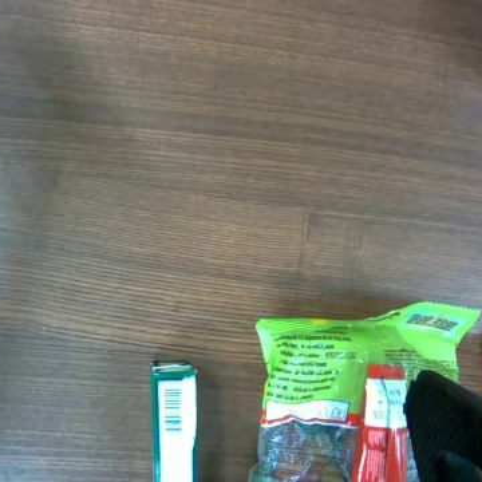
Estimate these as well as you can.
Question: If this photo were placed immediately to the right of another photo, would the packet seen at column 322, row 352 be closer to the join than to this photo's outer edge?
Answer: no

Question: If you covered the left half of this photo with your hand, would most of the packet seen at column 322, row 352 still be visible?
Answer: yes

